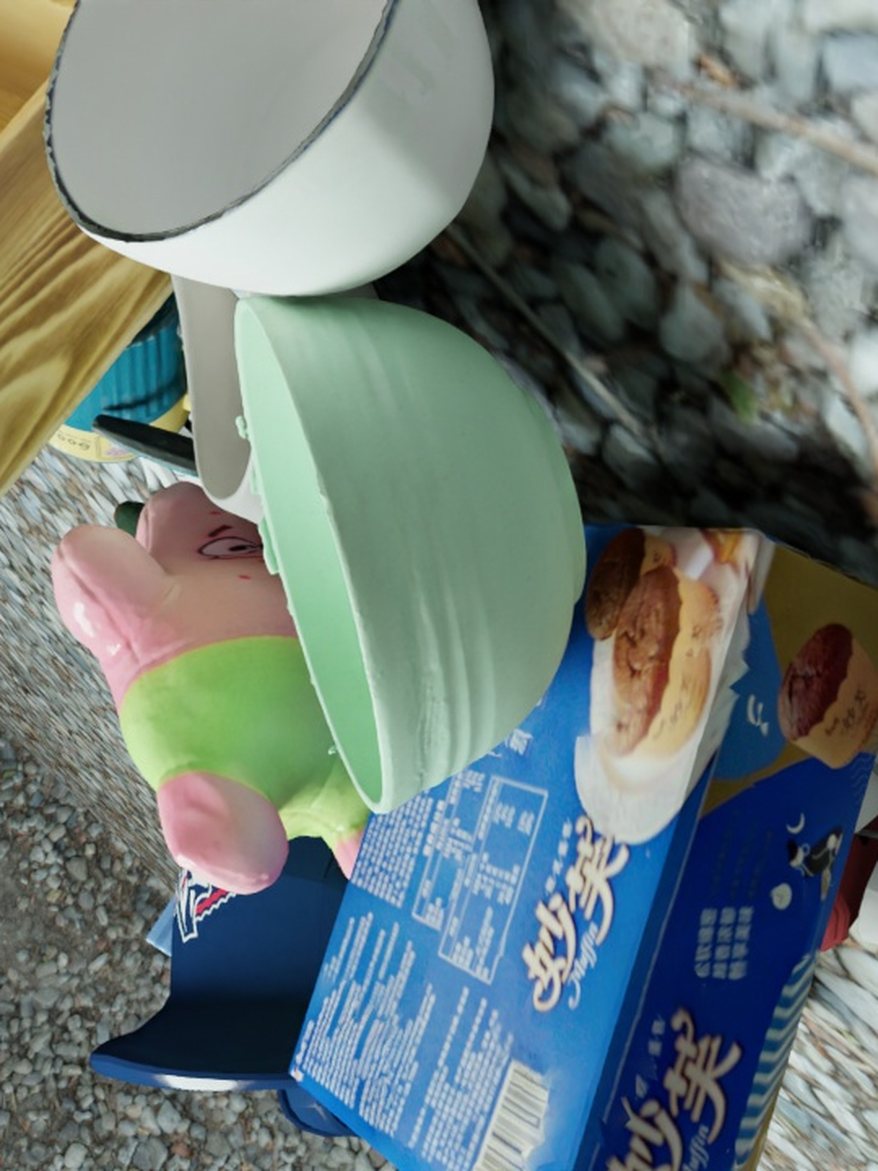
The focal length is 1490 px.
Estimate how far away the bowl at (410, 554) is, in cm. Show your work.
Opposite edges: (244, 296), (410, 799)
True span ≈ 15.3 cm
Apparent span = √((410 − 244)² + (799 − 296)²) = 530 px
Distance = focal length × true span / apparent span = 1490 × 15.3 / 530 = 43.0 cm
